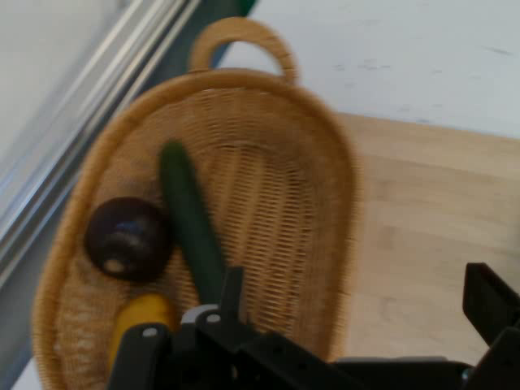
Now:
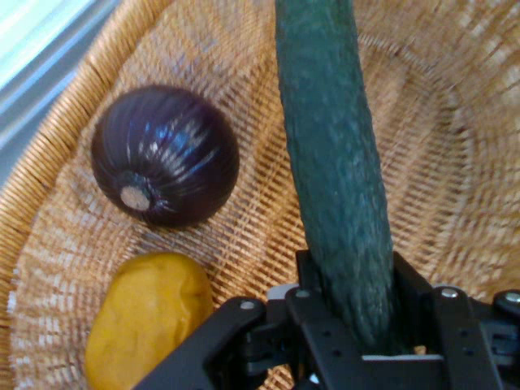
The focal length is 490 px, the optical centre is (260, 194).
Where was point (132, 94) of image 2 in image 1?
[104, 208]
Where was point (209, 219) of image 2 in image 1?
[165, 270]
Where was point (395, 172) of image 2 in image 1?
[272, 214]
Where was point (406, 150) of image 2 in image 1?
[276, 200]
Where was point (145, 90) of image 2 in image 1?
[111, 204]
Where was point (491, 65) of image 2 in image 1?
[308, 141]
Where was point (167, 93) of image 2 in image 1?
[124, 202]
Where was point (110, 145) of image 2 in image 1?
[97, 239]
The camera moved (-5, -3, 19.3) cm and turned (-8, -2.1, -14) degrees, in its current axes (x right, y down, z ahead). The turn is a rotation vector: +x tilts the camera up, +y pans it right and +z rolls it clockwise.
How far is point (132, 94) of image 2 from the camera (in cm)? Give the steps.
Same point in image 1: (104, 208)
Lens distortion: small
With the camera's turn undone = (104, 208) rotated by (8, 2.1, 14) degrees = (131, 104)
Disparity in y = 104 − 94 = 10 px
Pixels from centre = 104 − 194 = -90 px
Depth = (focal length × move down − pixels from centre × move ahead) / disparity = (490 × (-3) − (-90) × 19.3) / 10 = (-1470 − (-1737)) / 10 = 267 / 10 = 26.7 cm
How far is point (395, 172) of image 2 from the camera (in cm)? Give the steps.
Same point in image 1: (272, 214)
Lens distortion: small
With the camera's turn undone = (272, 214) rotated by (8, 2.1, 14) degrees = (293, 151)
Disparity in x = 293 − 395 = -102 px
Pixels from centre = 293 − 260 = 33 px
Depth = (focal length × move right − pixels from centre × move ahead) / disparity = (490 × (-5) − 33 × 19.3) / (-102) = (-2450 − 636.9) / (-102) = -3086.9 / (-102) = 30.3 cm
